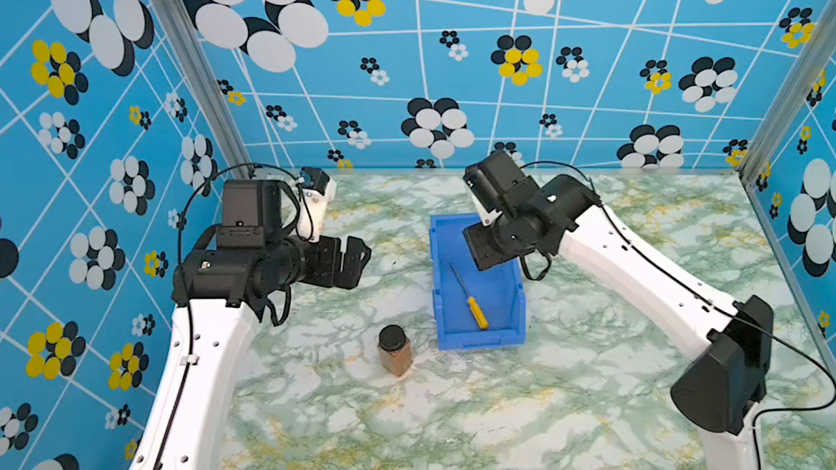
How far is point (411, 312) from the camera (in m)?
1.002
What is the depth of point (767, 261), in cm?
106.8
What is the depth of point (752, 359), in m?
0.539
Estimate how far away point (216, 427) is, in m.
0.445
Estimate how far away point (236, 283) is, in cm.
49.0
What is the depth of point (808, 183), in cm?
107.3
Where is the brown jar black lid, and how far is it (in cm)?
(395, 347), 85.0 cm
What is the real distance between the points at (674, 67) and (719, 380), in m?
0.748
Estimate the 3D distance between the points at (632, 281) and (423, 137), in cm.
75.5
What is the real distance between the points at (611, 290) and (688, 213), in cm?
28.4
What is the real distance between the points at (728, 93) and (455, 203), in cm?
61.9
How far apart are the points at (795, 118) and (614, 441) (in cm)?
76.4
